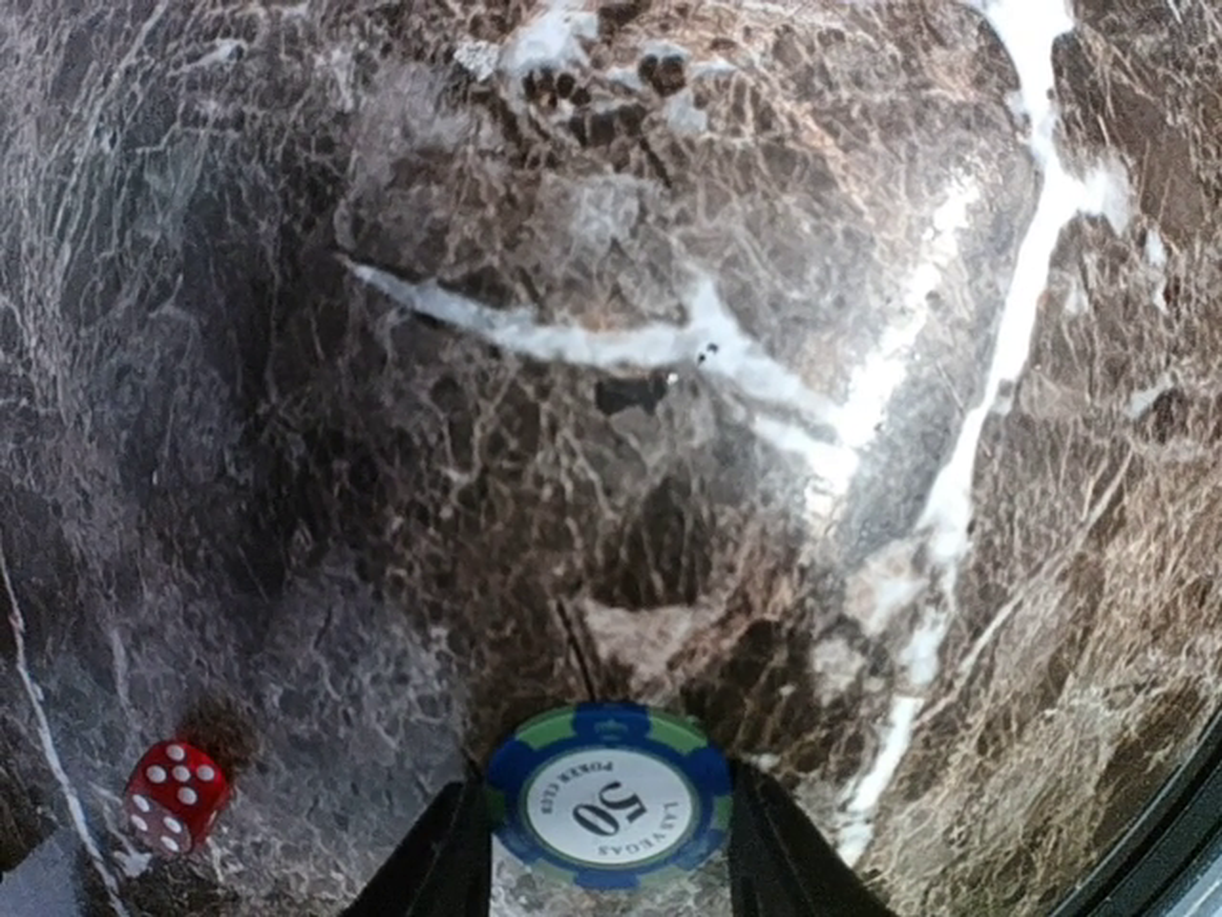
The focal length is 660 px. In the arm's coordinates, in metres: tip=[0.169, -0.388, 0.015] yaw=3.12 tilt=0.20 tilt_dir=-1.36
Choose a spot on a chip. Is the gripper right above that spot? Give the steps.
Chip: pixel (608, 793)
Going straight down, the gripper lands at: (610, 808)
Gap right in the picture ≈ 0.000 m
Gap up in the picture ≈ 0.004 m
Picture right, in the arm's axes = (cos(yaw), sin(yaw)) = (cos(3.12), sin(3.12)) = (-1.000, 0.022)
Picture up, in the arm's axes = (-sin(yaw), cos(yaw)) = (-0.022, -1.000)
Move = gap right * picture right + gap up * picture up = 0.000 * (-1.000, 0.022) + 0.004 * (-0.022, -1.000) = (0.000, -0.004) m
Target = tip + move = (0.169, -0.388) + (0.000, -0.004) = (0.169, -0.392) m
Length of the move = sqrt(0.000^2 + (-0.004)^2) = 0.004 m
Lined up (within 0.02 m)? 0.004 < 0.02, so yes
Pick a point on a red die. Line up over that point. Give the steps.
Red die: pixel (176, 797)
Going straight down, the gripper lands at: (610, 808)
Gap right in the picture ≈ -0.075 m
Gap up in the picture ≈ -0.002 m
Picture right, in the arm's axes = (cos(yaw), sin(yaw)) = (cos(3.12), sin(3.12)) = (-1.000, 0.022)
Picture up, in the arm's axes = (-sin(yaw), cos(yaw)) = (-0.022, -1.000)
Move = gap right * picture right + gap up * picture up = -0.075 * (-1.000, 0.022) + (-0.002) * (-0.022, -1.000) = (0.075, 0.000) m
Target = tip + move = (0.169, -0.388) + (0.075, 0.000) = (0.244, -0.388) m
Length of the move = sqrt(0.075^2 + 0.000^2) = 0.075 m
Lined up before the move (within 0.02 m)? 0.075 >= 0.02, so no
